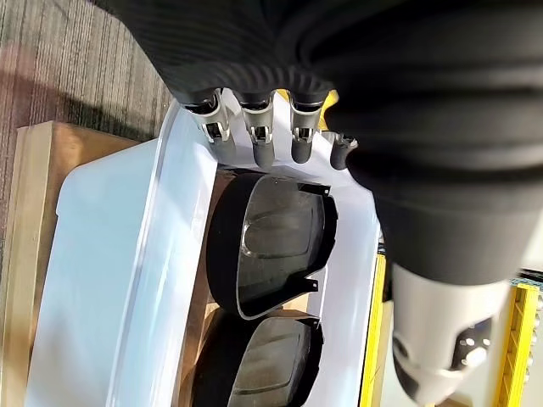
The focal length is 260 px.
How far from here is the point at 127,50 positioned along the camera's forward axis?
53.0cm

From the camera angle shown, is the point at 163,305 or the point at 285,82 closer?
the point at 285,82

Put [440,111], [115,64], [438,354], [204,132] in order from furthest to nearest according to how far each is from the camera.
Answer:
[115,64] → [204,132] → [438,354] → [440,111]

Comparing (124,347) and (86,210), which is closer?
(124,347)

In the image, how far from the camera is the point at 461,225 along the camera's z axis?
5.2 centimetres

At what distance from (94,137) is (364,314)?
1.586ft

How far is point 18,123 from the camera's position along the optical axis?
41.6cm

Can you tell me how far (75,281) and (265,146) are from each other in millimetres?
206

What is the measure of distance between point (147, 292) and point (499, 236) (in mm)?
145

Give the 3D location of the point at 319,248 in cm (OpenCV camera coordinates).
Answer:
(6.8, 4.8, 42.8)

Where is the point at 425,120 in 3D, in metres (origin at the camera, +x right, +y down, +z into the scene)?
(0.026, -0.017, 0.047)

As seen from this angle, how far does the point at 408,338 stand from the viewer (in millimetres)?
74

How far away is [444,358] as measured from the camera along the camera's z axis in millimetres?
70

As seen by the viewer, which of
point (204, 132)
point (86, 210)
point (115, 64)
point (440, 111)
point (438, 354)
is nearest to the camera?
point (440, 111)

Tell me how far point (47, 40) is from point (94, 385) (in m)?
0.54

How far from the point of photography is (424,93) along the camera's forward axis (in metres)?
0.05

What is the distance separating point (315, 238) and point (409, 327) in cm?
34.5

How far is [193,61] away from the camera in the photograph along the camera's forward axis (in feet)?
0.25

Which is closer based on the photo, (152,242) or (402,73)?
(402,73)

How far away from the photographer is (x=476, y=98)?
0.140ft

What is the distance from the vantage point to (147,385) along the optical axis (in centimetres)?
13.6

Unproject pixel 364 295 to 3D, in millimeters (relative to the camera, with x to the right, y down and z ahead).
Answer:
(151, 134, 461)
